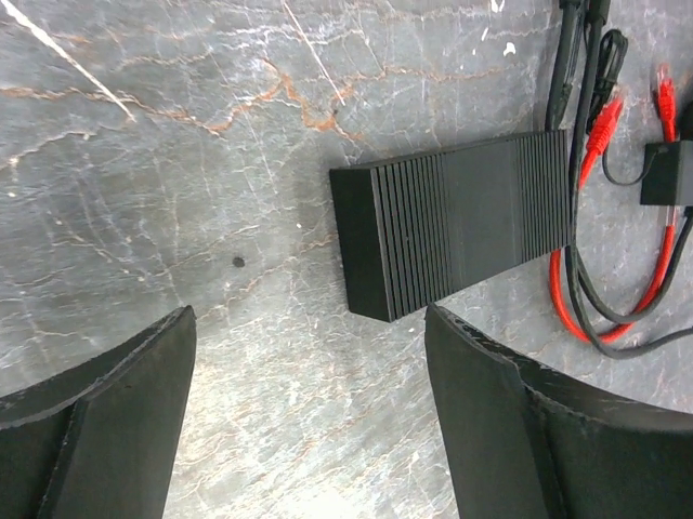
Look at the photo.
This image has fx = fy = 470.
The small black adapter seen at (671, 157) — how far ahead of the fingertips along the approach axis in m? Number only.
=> 0.197
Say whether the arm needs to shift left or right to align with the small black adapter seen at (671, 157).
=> right
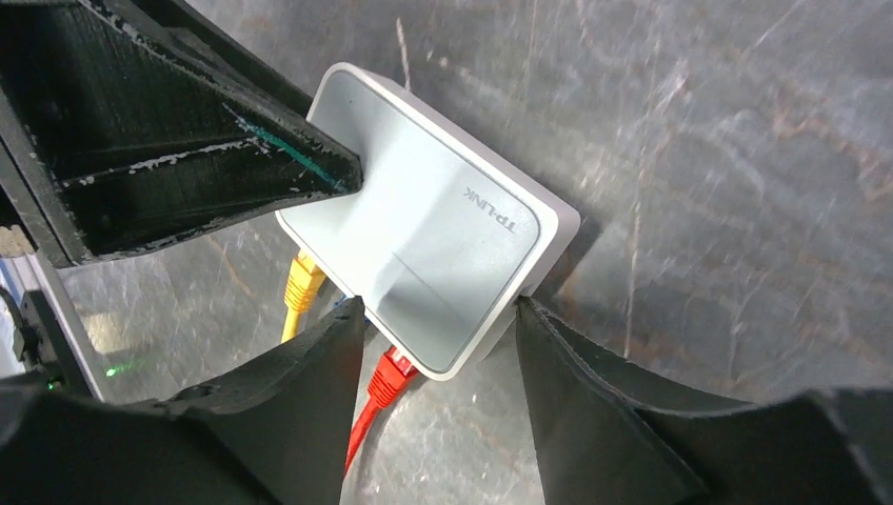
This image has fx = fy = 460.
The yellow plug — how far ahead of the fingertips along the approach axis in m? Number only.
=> 0.032
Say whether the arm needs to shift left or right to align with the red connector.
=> left
